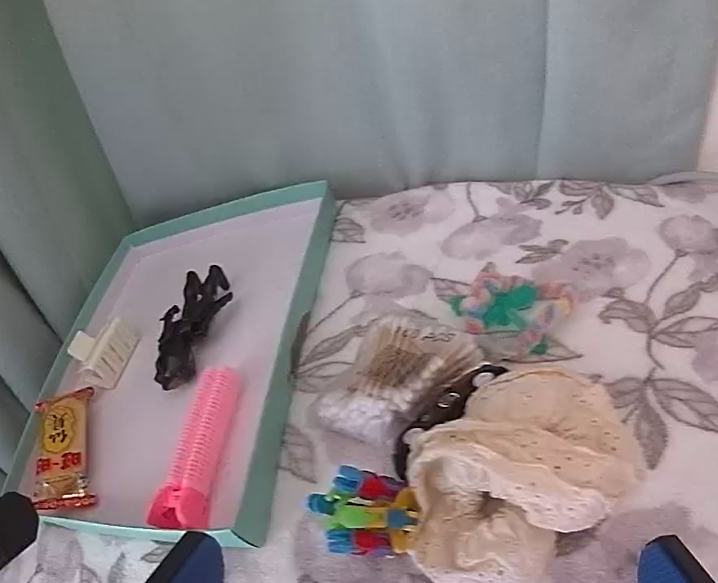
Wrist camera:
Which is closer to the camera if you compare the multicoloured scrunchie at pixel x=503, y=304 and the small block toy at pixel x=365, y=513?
the small block toy
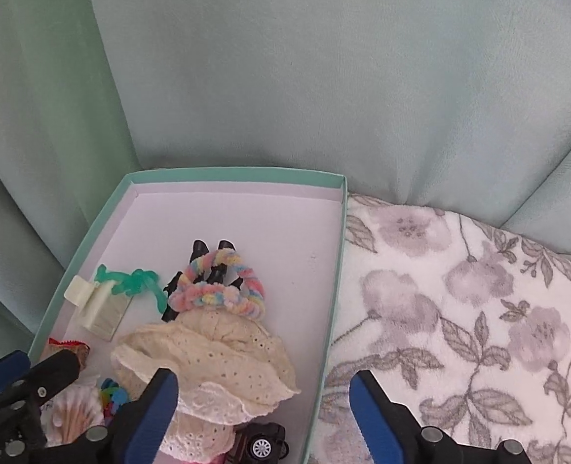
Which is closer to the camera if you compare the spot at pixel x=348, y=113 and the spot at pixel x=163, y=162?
the spot at pixel x=348, y=113
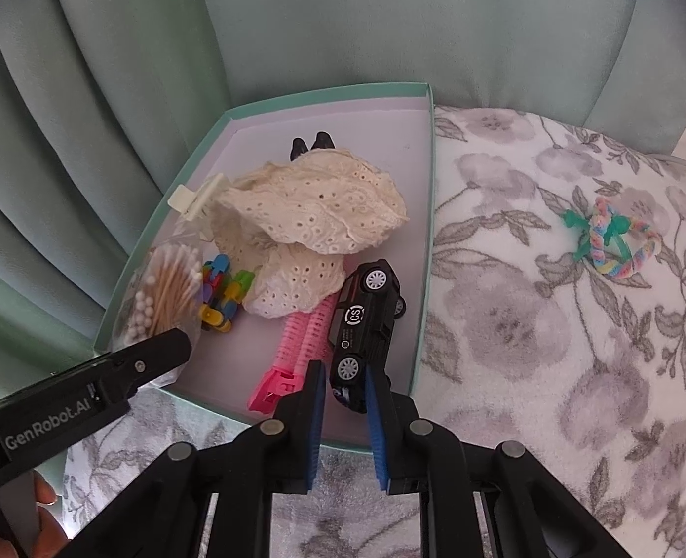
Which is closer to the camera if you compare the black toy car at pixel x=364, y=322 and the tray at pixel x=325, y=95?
the black toy car
